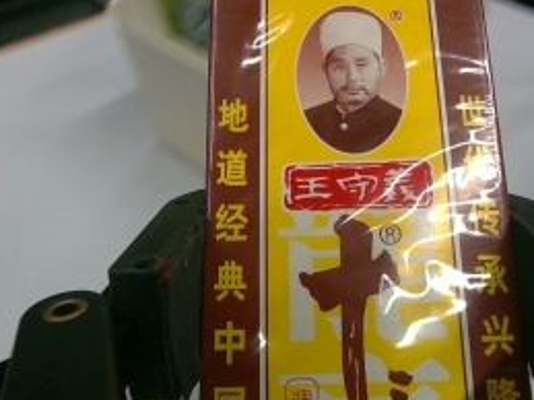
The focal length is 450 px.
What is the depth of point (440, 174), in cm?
8.0
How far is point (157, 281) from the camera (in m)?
0.063
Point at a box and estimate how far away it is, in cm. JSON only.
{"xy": [363, 345], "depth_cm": 7.4}
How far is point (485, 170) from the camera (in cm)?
8.1
